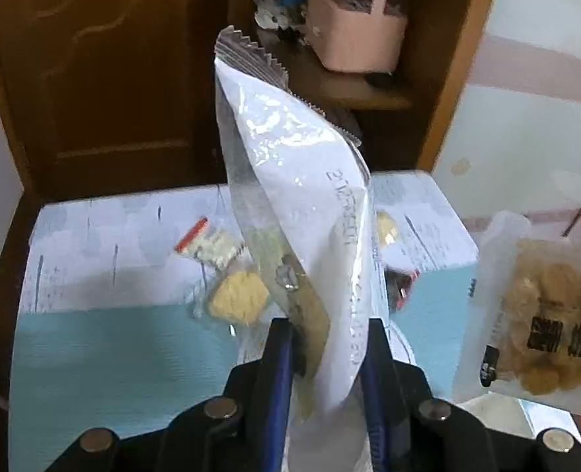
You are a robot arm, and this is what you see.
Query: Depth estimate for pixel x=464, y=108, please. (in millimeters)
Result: 774 mm
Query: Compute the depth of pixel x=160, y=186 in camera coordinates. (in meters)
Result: 1.569 m
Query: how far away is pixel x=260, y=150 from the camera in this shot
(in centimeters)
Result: 9.9 cm
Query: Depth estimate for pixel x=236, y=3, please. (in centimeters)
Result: 108.4 cm
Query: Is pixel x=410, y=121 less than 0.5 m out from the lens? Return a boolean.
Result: false
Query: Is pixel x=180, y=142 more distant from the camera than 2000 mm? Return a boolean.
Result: false
